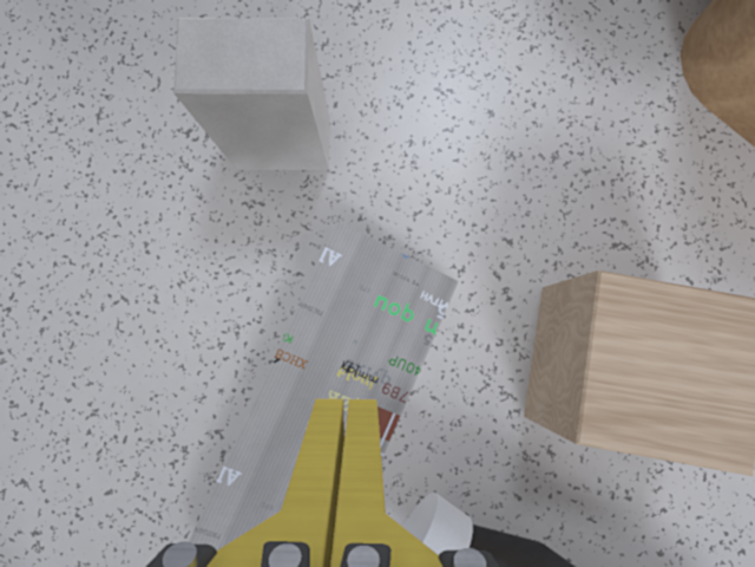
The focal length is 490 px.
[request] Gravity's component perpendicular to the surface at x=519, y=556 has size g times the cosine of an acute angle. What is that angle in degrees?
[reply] 63
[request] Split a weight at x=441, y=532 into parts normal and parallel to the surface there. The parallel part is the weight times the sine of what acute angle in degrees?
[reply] 38
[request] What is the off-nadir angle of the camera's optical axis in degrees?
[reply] 6
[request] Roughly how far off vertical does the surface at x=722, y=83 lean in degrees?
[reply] 0
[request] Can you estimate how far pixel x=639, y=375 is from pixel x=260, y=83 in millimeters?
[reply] 130
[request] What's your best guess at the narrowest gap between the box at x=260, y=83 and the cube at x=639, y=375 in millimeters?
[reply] 93
